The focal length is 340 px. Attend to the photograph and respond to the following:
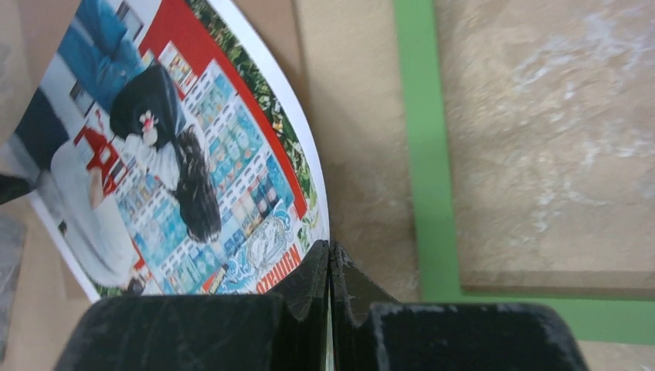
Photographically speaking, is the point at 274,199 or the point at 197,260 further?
the point at 197,260

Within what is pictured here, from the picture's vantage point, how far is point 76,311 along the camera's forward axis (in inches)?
13.46

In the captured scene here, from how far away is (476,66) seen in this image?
0.619 feet

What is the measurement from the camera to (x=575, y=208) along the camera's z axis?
0.175m

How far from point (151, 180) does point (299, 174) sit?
5.58 inches

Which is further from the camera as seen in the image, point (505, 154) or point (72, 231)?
point (72, 231)

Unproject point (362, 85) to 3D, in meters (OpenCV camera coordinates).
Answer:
(0.018, -0.067, 0.214)

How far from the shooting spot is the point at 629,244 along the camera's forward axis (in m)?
0.167

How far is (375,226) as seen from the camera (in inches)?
8.54

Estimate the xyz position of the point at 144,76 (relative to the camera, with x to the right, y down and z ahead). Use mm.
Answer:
(-157, -95, 276)

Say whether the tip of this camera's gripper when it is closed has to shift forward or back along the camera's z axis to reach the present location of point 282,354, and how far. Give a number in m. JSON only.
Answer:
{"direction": "back", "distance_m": 0.109}

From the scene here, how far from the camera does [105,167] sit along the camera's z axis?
30.3 cm

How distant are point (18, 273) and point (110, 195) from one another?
0.194 meters

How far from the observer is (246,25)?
0.238 meters

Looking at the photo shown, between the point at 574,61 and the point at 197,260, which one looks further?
the point at 197,260

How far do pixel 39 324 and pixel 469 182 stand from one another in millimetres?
468

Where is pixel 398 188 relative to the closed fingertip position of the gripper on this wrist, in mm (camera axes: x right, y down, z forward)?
(43, -27, 61)

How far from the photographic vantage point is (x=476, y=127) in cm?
19.1

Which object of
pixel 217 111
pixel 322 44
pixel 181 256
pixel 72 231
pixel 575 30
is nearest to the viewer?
pixel 575 30

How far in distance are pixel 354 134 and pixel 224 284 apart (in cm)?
15.2

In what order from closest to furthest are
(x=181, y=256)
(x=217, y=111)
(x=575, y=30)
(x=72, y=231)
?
1. (x=575, y=30)
2. (x=217, y=111)
3. (x=181, y=256)
4. (x=72, y=231)

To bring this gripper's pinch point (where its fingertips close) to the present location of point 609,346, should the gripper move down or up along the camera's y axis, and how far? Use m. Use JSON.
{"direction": "down", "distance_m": 0.055}

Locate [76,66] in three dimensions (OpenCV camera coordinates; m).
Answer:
(-0.242, -0.116, 0.310)

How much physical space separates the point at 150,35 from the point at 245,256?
197 mm

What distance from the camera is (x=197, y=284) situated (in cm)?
26.8

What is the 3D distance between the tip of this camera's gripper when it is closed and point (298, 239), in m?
0.083

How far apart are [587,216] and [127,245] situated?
344 millimetres
